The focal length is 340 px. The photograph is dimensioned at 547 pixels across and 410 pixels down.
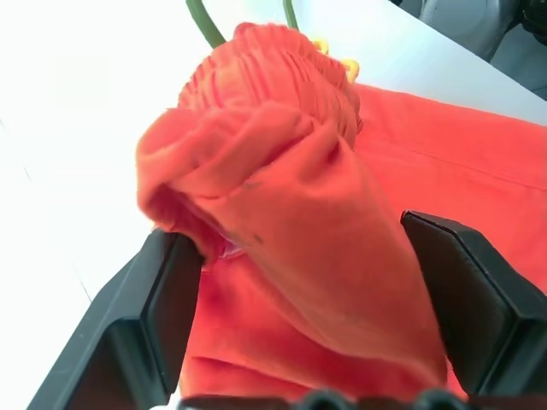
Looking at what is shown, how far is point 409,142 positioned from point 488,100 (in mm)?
59

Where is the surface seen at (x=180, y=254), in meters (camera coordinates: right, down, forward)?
(-0.020, 0.011, 0.074)

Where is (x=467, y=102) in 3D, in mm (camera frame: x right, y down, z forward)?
(131, -70, 227)

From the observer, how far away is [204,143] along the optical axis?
66 mm

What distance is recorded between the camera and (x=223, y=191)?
2.65 inches

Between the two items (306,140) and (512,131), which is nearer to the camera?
(306,140)

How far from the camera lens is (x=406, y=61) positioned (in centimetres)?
25.2

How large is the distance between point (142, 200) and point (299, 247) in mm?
34

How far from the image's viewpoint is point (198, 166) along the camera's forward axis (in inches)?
2.59

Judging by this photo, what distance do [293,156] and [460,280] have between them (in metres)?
0.043

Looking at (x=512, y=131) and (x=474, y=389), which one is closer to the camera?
(x=474, y=389)

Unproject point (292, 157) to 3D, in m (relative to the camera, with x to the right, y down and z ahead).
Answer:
(0.004, -0.010, 0.068)

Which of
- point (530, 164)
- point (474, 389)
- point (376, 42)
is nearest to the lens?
point (474, 389)

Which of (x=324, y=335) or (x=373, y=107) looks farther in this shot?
(x=373, y=107)

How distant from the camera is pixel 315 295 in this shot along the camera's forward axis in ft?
0.237

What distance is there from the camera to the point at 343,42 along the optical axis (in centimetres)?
27.5

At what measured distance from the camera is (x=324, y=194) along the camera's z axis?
6.7 cm

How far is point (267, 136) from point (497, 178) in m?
0.190

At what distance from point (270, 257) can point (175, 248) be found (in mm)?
21

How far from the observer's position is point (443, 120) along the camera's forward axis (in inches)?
8.60

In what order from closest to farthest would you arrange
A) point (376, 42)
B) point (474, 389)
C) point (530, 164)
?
point (474, 389)
point (530, 164)
point (376, 42)

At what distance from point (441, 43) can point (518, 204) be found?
125 millimetres

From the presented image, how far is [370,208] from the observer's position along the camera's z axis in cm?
7.0
